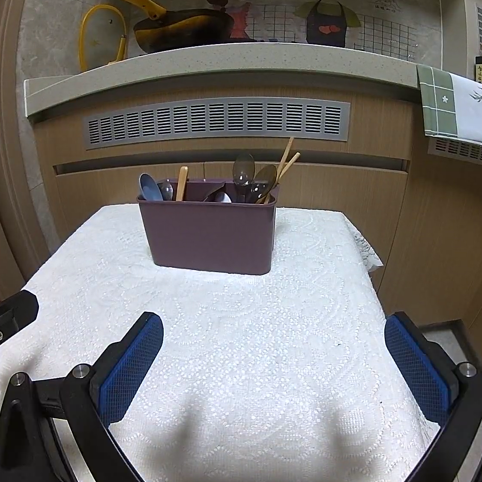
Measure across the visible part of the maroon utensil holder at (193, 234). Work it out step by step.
Physical size ~ 13.1 cm
Opposite edges: (201, 270), (208, 179)
Size in the image = sqrt((208 - 201)**2 + (270 - 179)**2) = 91 px
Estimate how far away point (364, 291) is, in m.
0.327
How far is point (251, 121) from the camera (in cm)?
46.9
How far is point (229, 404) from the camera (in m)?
0.193
